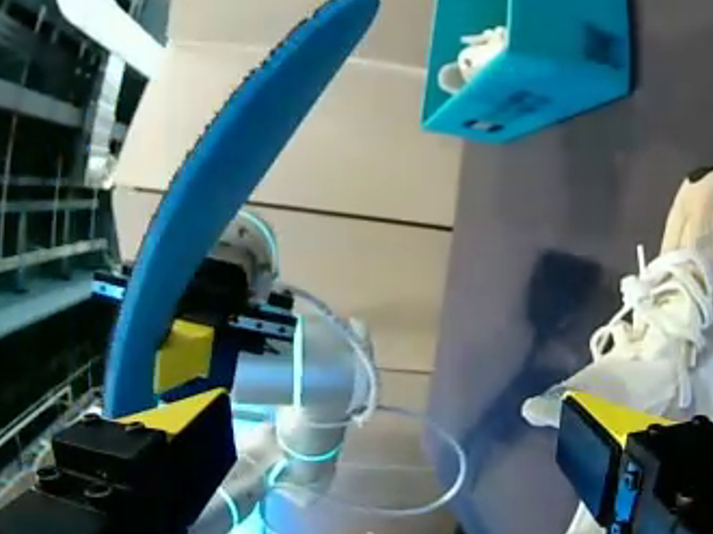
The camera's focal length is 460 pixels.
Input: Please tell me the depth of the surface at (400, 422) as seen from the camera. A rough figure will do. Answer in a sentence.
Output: From the viewpoint of this photo, the surface at (400, 422) is 213 cm away.
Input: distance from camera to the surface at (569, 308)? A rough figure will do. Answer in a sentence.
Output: From the viewpoint of this photo, the surface at (569, 308) is 46 cm away.
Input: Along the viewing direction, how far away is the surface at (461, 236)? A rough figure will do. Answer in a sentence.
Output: The surface at (461, 236) is at a depth of 89 cm.
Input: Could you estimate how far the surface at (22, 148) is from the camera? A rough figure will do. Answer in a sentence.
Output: Along the camera's viewing axis, the surface at (22, 148) is 480 cm out.
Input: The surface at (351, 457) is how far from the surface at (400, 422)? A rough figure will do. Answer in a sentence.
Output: The direct distance between the surface at (400, 422) and the surface at (351, 457) works out to 30 cm.
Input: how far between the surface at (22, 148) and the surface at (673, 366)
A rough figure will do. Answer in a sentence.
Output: The Euclidean distance from the surface at (22, 148) to the surface at (673, 366) measures 679 cm.
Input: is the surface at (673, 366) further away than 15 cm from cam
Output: Yes.
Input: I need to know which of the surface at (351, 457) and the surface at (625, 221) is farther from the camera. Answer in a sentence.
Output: From the camera's viewpoint, the farther of the surface at (351, 457) and the surface at (625, 221) is the surface at (351, 457).
